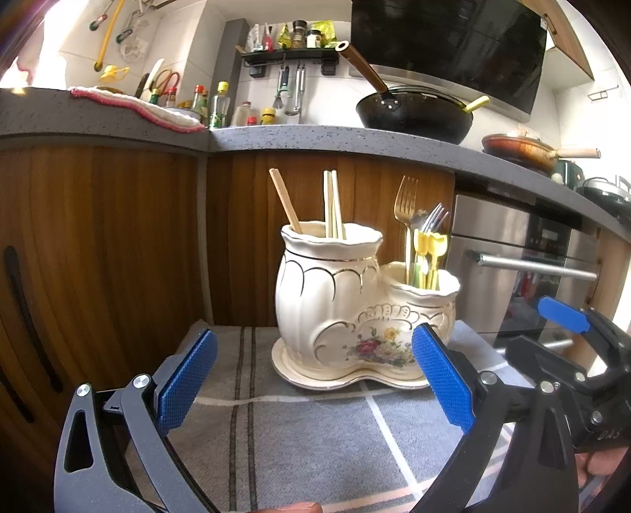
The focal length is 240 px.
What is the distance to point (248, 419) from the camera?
17.0cm

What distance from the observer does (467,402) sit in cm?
5.7

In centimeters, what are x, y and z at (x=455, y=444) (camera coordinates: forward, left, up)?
(13.9, -12.1, -16.1)

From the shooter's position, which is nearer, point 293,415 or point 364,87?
point 293,415

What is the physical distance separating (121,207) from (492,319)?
2.299 feet

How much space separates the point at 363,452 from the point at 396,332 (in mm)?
105

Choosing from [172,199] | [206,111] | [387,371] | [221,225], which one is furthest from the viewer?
[206,111]

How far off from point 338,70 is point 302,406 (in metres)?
1.092

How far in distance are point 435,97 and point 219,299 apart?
68.1cm

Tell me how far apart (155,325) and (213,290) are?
170mm

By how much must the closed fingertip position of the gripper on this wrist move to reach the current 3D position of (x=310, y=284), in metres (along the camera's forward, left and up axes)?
(0.044, 0.004, 0.018)

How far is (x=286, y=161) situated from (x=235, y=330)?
0.928 feet

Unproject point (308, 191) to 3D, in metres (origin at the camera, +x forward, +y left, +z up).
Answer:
(0.401, 0.013, 0.118)

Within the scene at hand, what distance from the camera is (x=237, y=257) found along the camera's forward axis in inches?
17.74

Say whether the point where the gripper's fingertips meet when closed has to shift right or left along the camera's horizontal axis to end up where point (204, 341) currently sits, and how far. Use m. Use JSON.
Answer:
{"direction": "left", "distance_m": 0.047}

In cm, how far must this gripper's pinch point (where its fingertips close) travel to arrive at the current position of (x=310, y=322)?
5.0

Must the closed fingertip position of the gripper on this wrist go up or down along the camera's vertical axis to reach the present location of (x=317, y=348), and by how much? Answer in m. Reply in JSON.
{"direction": "down", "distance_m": 0.035}

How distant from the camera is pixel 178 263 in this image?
378 mm

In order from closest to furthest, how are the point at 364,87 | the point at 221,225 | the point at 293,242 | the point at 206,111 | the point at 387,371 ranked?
1. the point at 293,242
2. the point at 387,371
3. the point at 221,225
4. the point at 206,111
5. the point at 364,87

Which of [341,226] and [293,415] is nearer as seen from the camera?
[293,415]

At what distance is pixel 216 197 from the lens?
1.382 feet

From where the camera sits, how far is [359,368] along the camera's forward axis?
0.215m

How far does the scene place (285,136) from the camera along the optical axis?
13.88 inches

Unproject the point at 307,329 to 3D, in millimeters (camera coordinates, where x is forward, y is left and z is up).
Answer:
(181, 6, -52)

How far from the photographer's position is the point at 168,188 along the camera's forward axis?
32.3cm

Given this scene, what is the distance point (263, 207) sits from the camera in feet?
1.373

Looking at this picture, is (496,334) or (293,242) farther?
(496,334)
